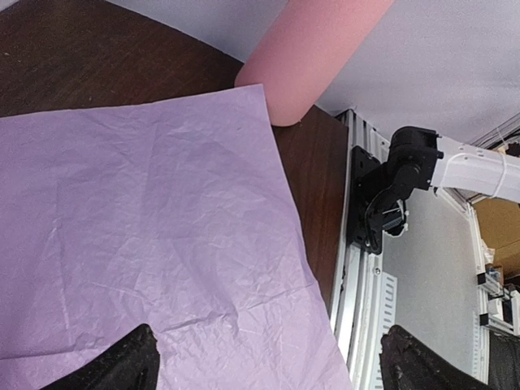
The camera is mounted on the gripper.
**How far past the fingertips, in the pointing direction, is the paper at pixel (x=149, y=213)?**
~17.0 cm.

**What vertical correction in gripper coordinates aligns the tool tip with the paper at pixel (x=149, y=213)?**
3.1 cm down.

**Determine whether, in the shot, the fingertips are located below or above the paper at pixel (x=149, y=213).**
Below.

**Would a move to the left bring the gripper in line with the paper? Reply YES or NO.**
YES.

